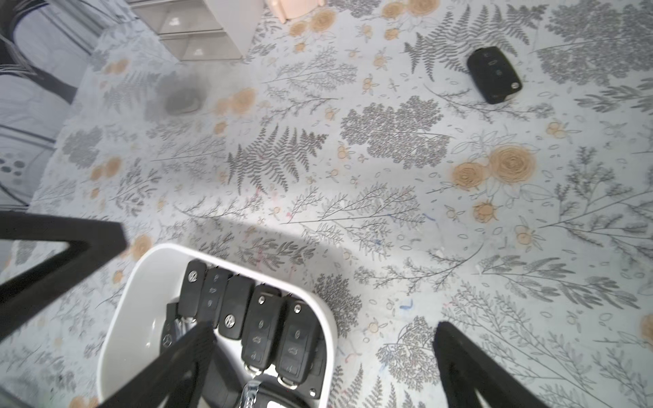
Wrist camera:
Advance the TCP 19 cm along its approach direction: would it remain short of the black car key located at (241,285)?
Nope

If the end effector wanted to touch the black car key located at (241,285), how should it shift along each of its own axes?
It's 9.8 cm to the left, 11.3 cm down and 13.8 cm forward.

